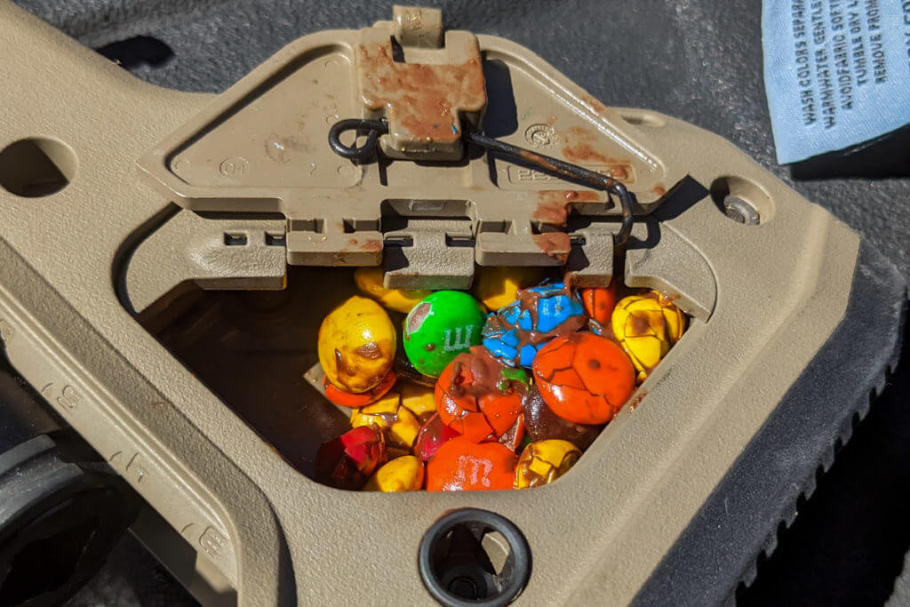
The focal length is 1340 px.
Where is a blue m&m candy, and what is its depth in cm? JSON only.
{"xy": [531, 323], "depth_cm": 18.3}
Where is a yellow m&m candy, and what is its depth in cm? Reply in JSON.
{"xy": [356, 345], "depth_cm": 18.4}
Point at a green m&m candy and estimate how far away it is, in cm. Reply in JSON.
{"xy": [442, 330], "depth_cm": 18.4}
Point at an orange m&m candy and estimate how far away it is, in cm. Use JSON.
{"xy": [583, 378], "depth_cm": 17.6}
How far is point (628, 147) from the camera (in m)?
0.186
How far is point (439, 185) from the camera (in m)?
0.178
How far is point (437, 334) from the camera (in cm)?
18.4
